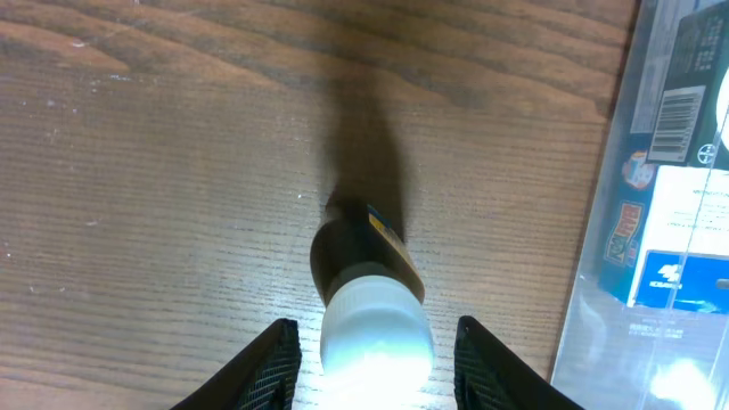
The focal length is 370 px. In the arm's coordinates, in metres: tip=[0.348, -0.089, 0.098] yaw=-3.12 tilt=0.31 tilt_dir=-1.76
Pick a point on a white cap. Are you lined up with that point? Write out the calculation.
White cap: pixel (376, 329)
Going straight down, the gripper lands at: (363, 336)
Offset right in the image ~ 0.003 m
Offset up in the image ~ 0.003 m
Image right, in the arm's axes = (cos(yaw), sin(yaw)) = (cos(-3.12), sin(-3.12)) = (-1.000, -0.022)
Image up, in the arm's axes = (-sin(yaw), cos(yaw)) = (0.022, -1.000)
Move = offset right * image right + offset up * image up = 0.003 * (-1.000, -0.022) + 0.003 * (0.022, -1.000) = (-0.003, -0.003) m
Target = tip + move = (0.348, -0.089) + (-0.003, -0.003) = (0.345, -0.092) m
Length of the move = sqrt((-0.003)**2 + (-0.003)**2) = 0.004 m
Lined up (within 0.02 m)? 0.004 < 0.02, so yes
